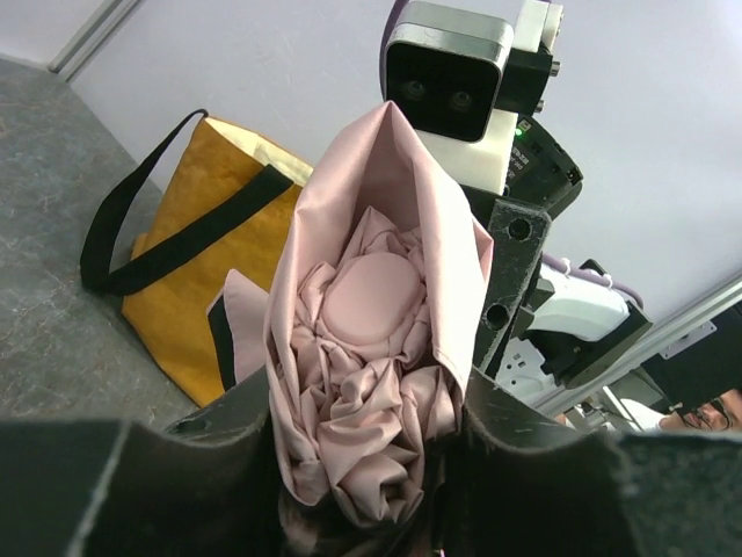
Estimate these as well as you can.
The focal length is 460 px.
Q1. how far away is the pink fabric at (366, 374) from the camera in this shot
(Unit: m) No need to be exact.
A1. 0.09 m

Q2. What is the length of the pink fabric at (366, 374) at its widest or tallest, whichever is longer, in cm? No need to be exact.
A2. 8 cm

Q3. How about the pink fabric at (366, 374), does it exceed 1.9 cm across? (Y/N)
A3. Y

